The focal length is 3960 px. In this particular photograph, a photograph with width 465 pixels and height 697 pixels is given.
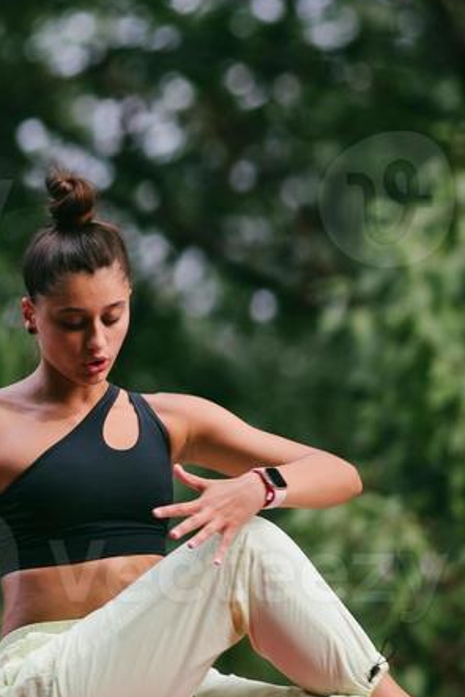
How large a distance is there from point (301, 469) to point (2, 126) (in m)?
12.2

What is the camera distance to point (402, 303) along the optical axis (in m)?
11.9

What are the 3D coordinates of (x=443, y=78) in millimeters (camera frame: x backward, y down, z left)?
(-17608, -1202, -940)

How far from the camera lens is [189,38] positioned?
17731mm

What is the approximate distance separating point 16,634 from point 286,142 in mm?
12979

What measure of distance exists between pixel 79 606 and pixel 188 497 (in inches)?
297

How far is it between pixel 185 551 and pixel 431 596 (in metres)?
6.57

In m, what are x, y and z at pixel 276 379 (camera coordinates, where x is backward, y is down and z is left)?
(-19.23, 0.15, -0.21)

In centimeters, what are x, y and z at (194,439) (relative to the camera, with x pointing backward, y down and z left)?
(-593, 14, 6)

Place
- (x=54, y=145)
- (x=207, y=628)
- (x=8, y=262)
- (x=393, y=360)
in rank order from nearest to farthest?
(x=207, y=628)
(x=393, y=360)
(x=8, y=262)
(x=54, y=145)

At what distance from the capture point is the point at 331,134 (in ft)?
57.9

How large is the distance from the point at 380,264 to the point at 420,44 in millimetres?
5784

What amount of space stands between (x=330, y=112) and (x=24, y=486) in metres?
12.2

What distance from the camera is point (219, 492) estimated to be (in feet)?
17.0

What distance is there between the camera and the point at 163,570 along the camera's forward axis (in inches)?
207

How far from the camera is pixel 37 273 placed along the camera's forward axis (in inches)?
220

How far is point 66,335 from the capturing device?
5605mm

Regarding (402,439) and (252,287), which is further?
(252,287)

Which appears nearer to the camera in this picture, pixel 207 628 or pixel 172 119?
pixel 207 628

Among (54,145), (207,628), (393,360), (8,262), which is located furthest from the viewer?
(54,145)

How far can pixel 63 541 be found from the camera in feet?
18.5

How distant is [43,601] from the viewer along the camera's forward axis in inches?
223

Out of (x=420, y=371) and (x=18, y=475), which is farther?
(x=420, y=371)
